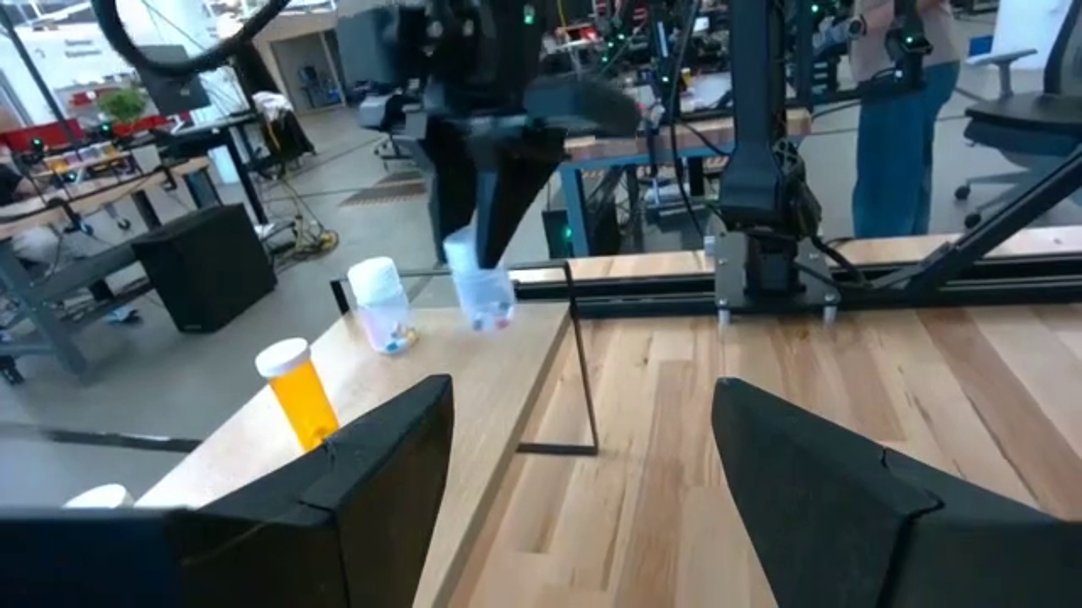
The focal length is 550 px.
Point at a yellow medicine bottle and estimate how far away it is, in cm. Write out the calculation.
Pixel: (283, 362)
Edge pixels: (280, 403), (319, 383)
Apparent size = sqrt((319 - 280)^2 + (403 - 383)^2) = 44 px
True size: about 2.1 cm
Distance = focal length * true size / apparent size = 550 * 2.1 / 44 = 26.2 cm
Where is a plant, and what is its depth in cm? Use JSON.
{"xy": [122, 103], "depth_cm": 331.4}
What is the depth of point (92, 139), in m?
3.087
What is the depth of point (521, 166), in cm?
29.5
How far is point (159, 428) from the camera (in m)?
2.214
